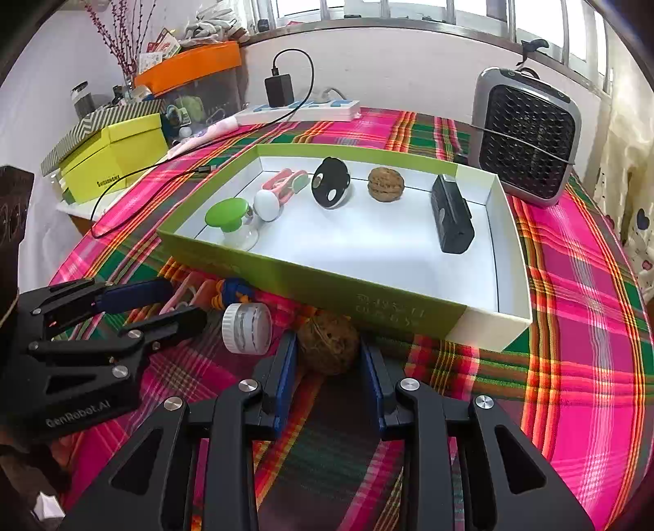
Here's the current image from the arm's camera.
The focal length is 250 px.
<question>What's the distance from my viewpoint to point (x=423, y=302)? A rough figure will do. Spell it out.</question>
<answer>ten centimetres</answer>
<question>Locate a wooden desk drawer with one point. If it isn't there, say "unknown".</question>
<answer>unknown</answer>
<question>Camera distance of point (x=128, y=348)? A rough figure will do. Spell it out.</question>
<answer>eight centimetres</answer>
